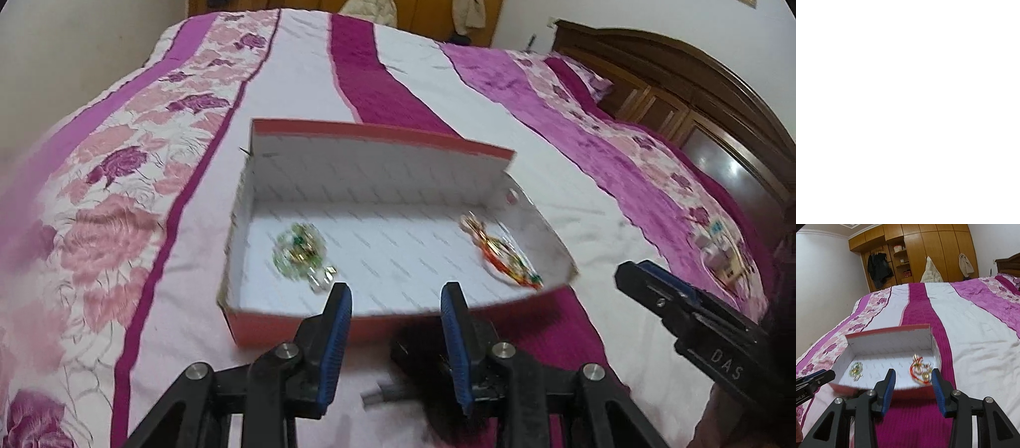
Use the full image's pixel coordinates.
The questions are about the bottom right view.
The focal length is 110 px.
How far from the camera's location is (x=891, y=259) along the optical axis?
8.389 ft

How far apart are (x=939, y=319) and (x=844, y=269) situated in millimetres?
2651

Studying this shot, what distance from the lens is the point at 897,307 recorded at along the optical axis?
0.85 meters

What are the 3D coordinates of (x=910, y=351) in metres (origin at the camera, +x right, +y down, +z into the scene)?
(0.007, 0.045, 0.337)

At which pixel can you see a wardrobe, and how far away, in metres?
(931, 248), 1.912 metres

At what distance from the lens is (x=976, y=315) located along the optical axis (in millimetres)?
459

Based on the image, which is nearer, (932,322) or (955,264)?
(932,322)

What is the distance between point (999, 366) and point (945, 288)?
102.2 centimetres

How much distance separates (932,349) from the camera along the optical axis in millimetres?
309

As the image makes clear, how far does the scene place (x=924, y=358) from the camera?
0.29 m

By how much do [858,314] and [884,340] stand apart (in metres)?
0.81

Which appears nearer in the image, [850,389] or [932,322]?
[850,389]

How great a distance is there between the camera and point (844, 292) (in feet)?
6.69

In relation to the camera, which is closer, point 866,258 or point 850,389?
point 850,389

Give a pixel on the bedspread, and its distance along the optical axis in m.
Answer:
(977, 344), 0.282 m

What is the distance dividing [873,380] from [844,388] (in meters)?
0.08

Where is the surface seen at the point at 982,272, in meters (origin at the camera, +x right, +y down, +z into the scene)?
(1.617, -1.442, 1.815)

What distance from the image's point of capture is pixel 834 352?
1.342 ft

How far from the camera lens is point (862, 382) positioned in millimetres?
254
